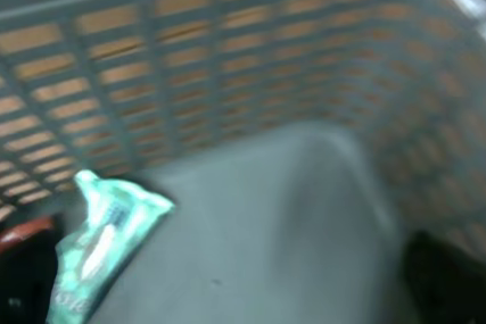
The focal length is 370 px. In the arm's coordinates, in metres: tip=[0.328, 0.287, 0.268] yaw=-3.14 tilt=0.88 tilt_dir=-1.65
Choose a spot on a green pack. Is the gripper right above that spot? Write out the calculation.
Green pack: pixel (128, 209)
Going straight down, the gripper lands at: (199, 274)
Offset right in the image ≈ -0.062 m
Offset up in the image ≈ 0.049 m
Image right, in the arm's axes = (cos(yaw), sin(yaw)) = (cos(-3.14), sin(-3.14)) = (-1.000, -0.002)
Image up, in the arm's axes = (-sin(yaw), cos(yaw)) = (0.002, -1.000)
Move = offset right × image right + offset up × image up = -0.062 × (-1.000, -0.002) + 0.049 × (0.002, -1.000) = (0.062, -0.049) m
Target = tip + move = (0.328, 0.287) + (0.062, -0.049) = (0.390, 0.238) m
Distance to move = √(0.062² + (-0.049)²) = 0.079 m
Lined up (within 0.02 m)? 0.079 ≥ 0.02, so no
